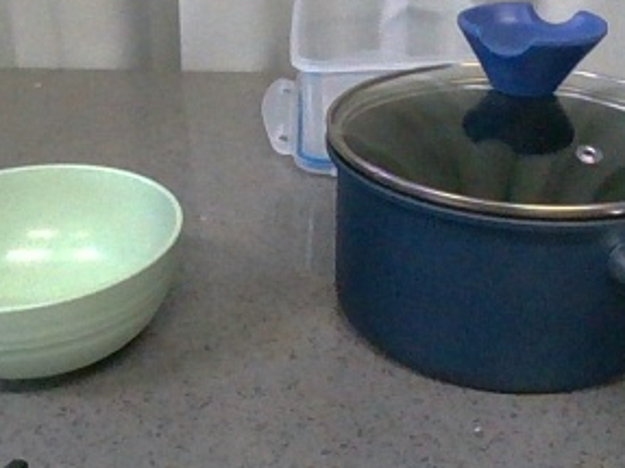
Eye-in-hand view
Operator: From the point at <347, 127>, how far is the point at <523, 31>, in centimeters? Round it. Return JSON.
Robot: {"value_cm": 9}
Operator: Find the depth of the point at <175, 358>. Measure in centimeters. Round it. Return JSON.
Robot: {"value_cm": 39}
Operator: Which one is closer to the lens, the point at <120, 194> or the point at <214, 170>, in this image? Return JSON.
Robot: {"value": "point at <120, 194>"}
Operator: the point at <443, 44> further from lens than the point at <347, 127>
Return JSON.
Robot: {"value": true}
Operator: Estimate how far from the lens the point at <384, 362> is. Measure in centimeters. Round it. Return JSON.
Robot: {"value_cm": 39}
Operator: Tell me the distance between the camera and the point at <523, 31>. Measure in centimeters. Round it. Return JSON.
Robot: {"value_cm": 38}
